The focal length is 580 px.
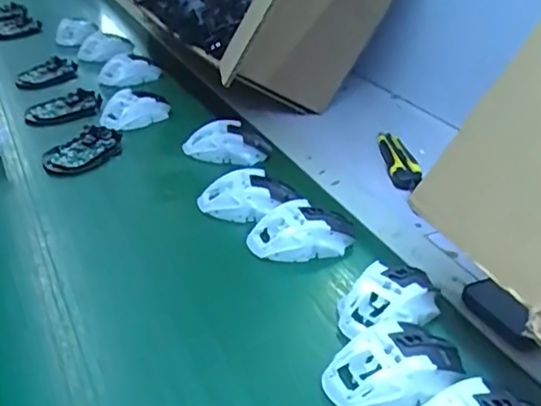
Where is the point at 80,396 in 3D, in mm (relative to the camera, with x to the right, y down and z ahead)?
(-144, 146, 434)

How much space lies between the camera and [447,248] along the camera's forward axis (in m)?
0.65

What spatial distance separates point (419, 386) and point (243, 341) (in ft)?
1.09

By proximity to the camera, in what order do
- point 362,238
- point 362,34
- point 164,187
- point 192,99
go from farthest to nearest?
1. point 192,99
2. point 362,34
3. point 164,187
4. point 362,238

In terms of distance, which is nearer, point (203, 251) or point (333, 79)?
point (203, 251)

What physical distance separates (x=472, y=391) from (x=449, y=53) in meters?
0.72

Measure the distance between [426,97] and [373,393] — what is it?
2.401ft

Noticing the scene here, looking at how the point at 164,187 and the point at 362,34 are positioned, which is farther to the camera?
the point at 362,34

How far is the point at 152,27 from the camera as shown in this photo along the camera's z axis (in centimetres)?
120.7

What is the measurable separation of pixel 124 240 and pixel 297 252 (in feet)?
0.76

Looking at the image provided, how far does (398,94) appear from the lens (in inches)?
40.86

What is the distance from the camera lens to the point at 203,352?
29.70 inches

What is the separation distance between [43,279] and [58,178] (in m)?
0.21

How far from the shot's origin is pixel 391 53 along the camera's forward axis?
0.97 metres

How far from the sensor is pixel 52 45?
1008 mm

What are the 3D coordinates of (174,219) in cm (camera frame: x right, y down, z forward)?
(-11.4, 1.9, 68.6)

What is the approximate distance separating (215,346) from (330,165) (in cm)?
28.1

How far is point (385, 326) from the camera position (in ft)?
1.56

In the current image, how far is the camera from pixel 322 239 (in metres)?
0.60

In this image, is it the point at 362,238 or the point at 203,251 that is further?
the point at 203,251

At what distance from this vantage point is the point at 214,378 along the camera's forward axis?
0.75 m

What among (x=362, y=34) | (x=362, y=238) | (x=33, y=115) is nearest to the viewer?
(x=362, y=238)

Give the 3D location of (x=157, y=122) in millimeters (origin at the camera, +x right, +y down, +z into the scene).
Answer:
(-163, -116, 839)
